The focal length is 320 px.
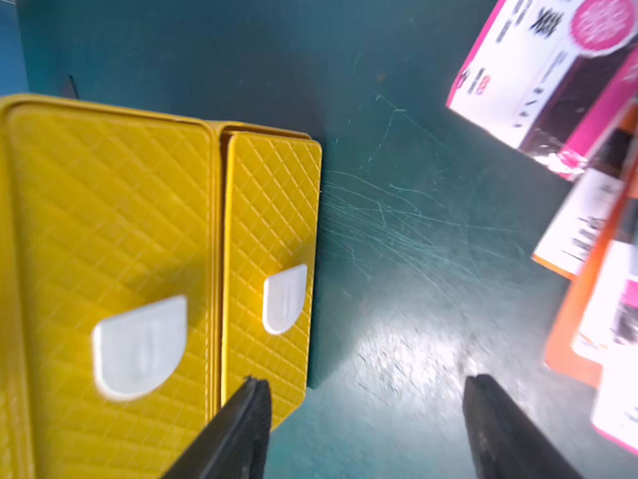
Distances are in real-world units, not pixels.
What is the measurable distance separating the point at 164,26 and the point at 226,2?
95mm

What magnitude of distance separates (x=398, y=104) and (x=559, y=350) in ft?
0.474

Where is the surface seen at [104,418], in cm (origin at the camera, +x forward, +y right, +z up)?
(15.4, -8.8, -7.0)

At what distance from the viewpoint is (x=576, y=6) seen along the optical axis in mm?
122

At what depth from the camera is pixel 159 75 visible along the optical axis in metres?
0.340

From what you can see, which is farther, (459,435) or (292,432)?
(292,432)

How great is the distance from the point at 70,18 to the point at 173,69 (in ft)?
0.873

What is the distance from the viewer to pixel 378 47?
0.186 m

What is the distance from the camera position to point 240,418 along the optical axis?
0.300 feet

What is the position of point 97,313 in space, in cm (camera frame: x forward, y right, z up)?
(14.2, -8.6, -2.7)

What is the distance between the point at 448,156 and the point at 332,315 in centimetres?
12.9

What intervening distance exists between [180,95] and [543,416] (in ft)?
1.192

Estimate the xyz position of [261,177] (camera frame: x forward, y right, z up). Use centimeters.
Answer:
(18.1, -3.0, 3.3)

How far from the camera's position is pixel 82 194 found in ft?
0.425

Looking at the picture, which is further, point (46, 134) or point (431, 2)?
point (431, 2)

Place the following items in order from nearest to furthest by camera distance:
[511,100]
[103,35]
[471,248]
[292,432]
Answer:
[511,100] < [471,248] < [292,432] < [103,35]

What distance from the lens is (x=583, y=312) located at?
12.7cm

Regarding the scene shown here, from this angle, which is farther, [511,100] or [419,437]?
[419,437]

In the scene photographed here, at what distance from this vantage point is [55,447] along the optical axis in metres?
0.142

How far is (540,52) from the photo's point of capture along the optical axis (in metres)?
0.133

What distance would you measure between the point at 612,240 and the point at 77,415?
0.728 feet

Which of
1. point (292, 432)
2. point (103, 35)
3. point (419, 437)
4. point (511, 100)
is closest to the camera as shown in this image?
point (511, 100)

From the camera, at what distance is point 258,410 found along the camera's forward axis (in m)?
0.097
